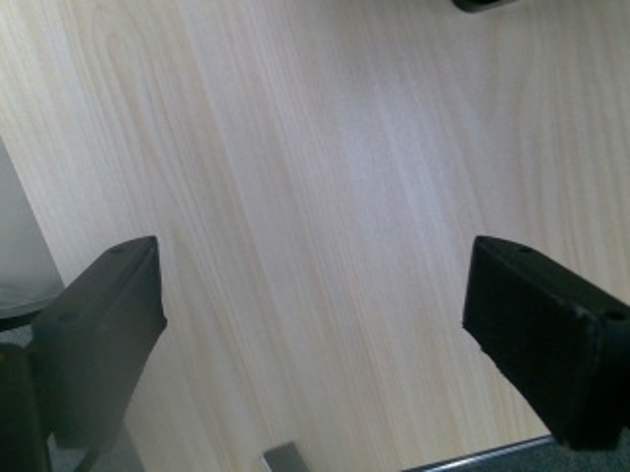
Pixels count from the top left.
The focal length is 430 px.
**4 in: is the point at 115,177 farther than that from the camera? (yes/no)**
Yes

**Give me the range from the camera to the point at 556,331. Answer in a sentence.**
The depth of the point at 556,331 is 3.0 in.

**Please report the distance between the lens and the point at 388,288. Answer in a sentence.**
The point at 388,288 appears at a camera distance of 9.5 in.

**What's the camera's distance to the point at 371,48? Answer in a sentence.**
The camera sees the point at 371,48 at a depth of 8.3 in.

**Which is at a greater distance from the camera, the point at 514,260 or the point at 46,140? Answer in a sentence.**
For the point at 514,260 versus the point at 46,140, the deeper object is the point at 46,140.

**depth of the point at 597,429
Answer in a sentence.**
In this image, the depth of the point at 597,429 is roughly 2.8 in.

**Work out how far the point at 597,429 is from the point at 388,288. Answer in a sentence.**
A string stretched from the point at 597,429 to the point at 388,288 would measure 6.7 in.

